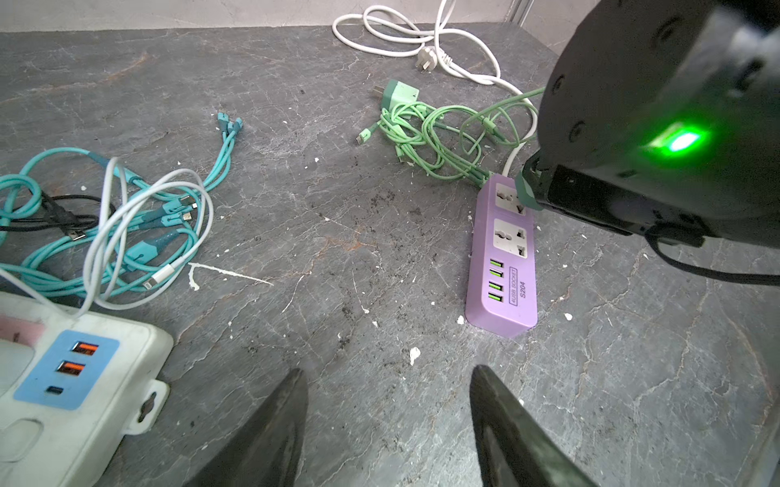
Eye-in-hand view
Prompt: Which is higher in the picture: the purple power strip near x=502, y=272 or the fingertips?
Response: the purple power strip near x=502, y=272

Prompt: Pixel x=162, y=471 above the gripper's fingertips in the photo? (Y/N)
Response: N

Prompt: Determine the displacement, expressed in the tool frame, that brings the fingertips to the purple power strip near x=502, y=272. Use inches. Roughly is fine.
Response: 4 in right, 2 in down, 5 in forward

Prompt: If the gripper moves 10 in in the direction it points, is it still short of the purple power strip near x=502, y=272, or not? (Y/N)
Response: N

